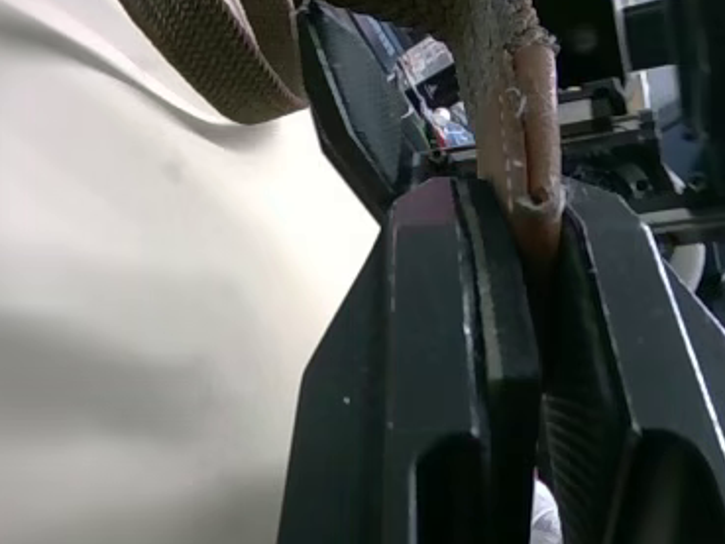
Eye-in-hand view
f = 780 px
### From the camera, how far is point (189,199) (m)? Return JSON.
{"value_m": 0.284}

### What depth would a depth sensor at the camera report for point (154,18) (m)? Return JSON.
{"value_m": 0.209}

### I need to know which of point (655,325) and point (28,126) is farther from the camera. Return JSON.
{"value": "point (28,126)"}

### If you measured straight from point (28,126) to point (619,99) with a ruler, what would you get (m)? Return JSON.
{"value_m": 0.170}

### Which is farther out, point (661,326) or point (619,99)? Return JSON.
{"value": "point (619,99)"}

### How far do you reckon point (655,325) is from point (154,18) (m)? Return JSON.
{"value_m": 0.182}

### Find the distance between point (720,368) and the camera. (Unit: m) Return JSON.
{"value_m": 0.061}

